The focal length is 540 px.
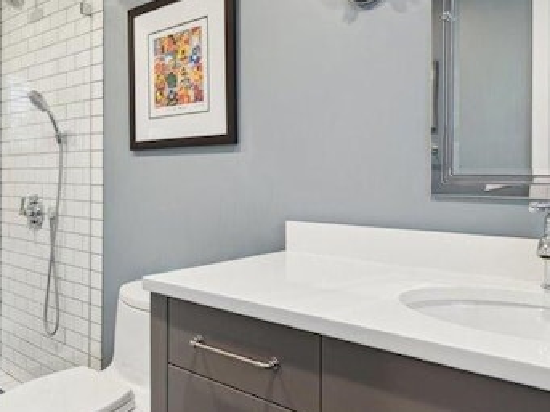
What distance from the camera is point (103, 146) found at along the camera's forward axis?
2.36 meters

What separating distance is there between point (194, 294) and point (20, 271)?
202cm

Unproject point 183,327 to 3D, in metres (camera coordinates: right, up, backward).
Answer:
(-0.20, -0.27, -1.20)

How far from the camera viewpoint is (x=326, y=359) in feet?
3.19

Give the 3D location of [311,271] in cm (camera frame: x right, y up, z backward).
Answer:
(9, -16, -138)

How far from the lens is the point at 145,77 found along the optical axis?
2.13 metres

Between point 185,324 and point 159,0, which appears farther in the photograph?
point 159,0

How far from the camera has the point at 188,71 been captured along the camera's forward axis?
198 cm

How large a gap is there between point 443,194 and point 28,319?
2229 millimetres

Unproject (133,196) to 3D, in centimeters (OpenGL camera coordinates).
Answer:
(-59, 4, -222)

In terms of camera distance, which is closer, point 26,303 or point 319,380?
point 319,380

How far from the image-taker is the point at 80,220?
2469 millimetres

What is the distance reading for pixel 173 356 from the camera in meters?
1.22

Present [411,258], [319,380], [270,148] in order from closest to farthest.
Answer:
[319,380], [411,258], [270,148]

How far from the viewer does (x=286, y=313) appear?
1000 mm

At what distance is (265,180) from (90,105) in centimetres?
107

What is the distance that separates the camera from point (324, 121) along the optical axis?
1.64m

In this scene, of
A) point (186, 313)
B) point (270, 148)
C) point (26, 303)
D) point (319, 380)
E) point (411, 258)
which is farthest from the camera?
point (26, 303)

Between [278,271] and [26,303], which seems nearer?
[278,271]

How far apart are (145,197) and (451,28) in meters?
1.32

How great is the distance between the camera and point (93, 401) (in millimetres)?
1619

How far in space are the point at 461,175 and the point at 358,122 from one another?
1.05 ft

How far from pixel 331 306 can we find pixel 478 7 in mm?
867
